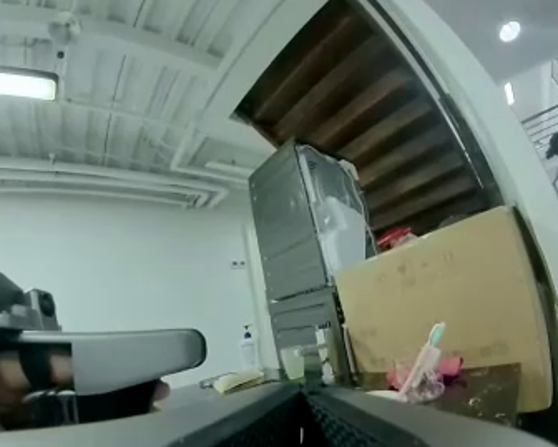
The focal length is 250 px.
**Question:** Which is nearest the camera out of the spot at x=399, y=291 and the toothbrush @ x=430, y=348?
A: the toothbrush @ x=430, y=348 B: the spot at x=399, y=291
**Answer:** A

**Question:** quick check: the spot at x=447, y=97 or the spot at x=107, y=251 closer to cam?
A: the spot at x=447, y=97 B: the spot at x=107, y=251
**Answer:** A

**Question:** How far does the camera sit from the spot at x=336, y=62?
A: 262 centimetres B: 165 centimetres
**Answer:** B

